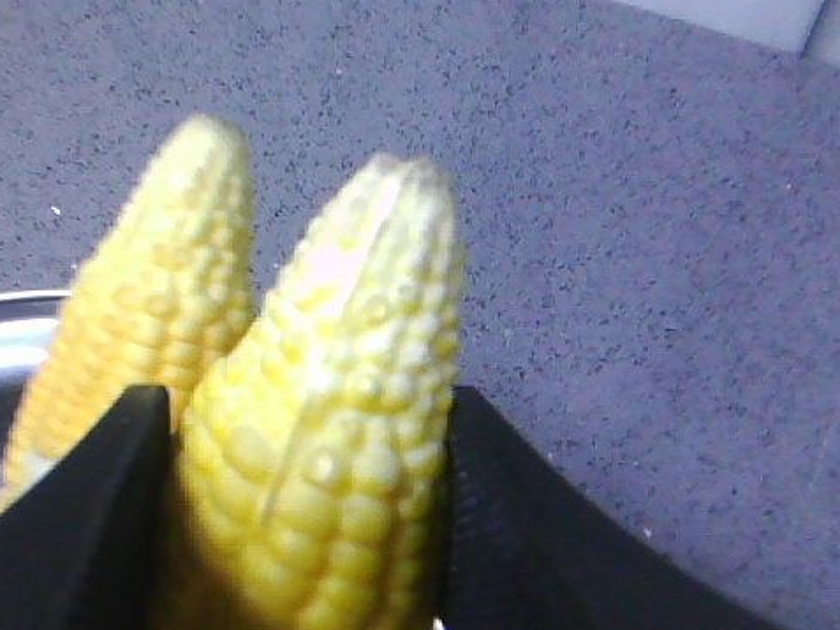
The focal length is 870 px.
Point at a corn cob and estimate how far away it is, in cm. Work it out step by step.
Position in the image: (307, 490)
Opposite edges: (186, 410), (443, 439)
Size in the image = √((443 − 186)² + (439 − 410)²) = 259 px
Real size ≈ 3.1 cm
Distance from the camera = focal length × real size / size in the image = 870 × 3.1 / 259 = 10.4 cm
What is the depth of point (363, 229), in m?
0.11
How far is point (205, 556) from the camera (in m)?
0.10
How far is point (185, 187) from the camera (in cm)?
15.6
